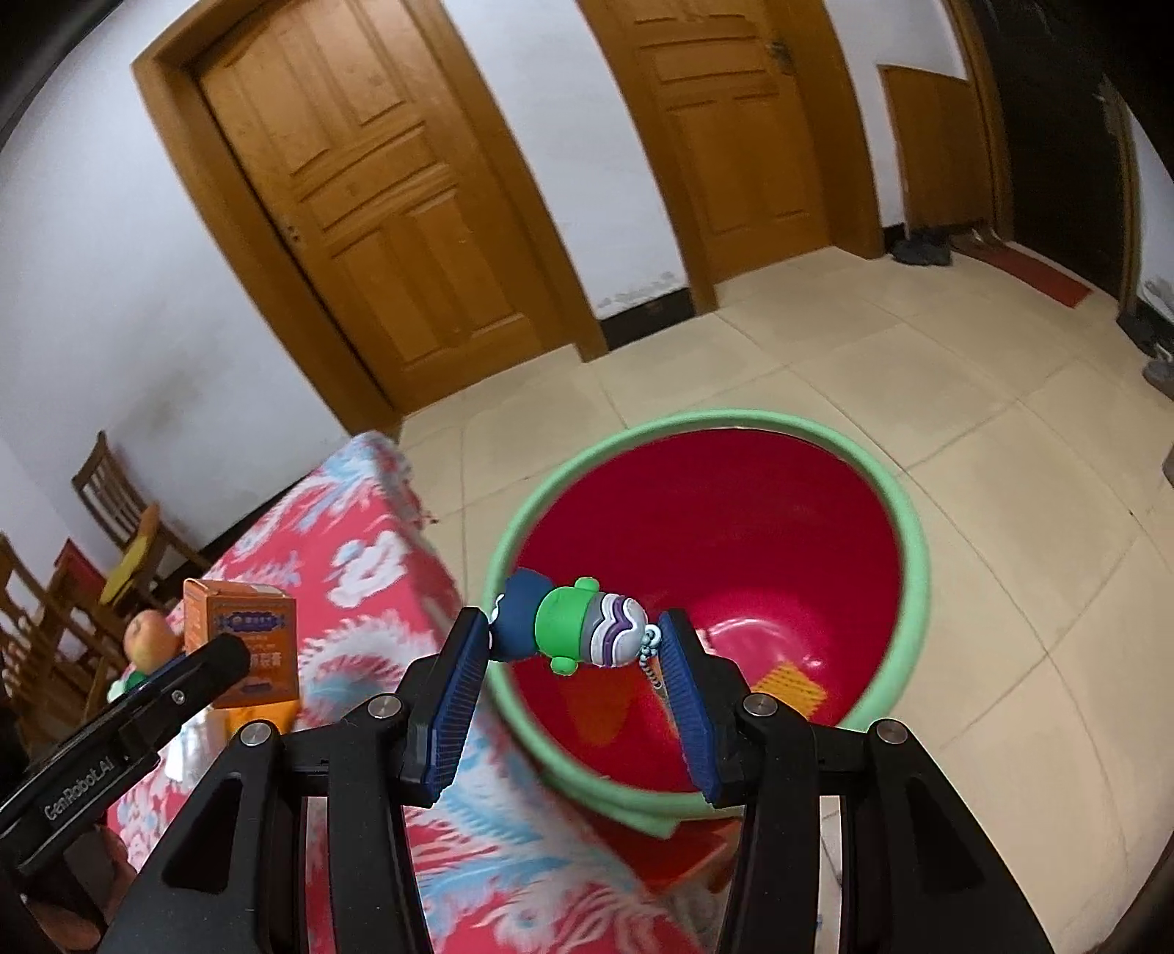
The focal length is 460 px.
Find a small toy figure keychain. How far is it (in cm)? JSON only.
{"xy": [577, 624], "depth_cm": 11.6}
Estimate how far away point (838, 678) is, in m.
0.332
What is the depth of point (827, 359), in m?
1.107
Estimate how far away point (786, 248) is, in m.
1.577
